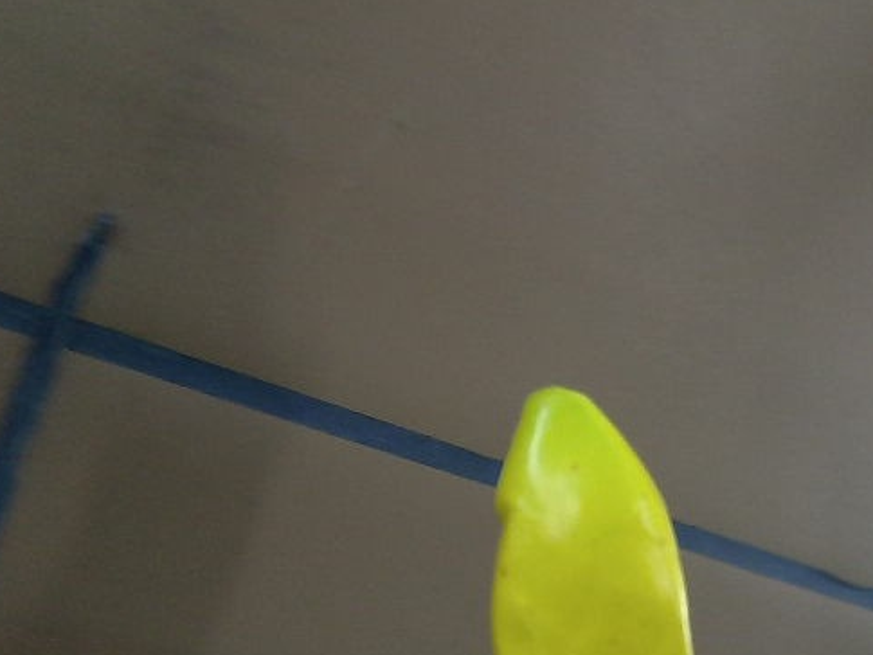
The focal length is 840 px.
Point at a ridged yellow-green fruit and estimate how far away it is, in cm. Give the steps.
Location: (593, 632)
Opposite edges: (494, 616), (684, 593)
Size in the image = sqrt((684 - 494)**2 + (616 - 593)**2) = 191 px
True size ~ 3.4 cm
Depth = focal length * true size / size in the image = 840 * 3.4 / 191 = 15.0 cm
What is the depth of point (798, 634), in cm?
33.4
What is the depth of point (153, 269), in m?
0.263
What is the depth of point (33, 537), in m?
0.240
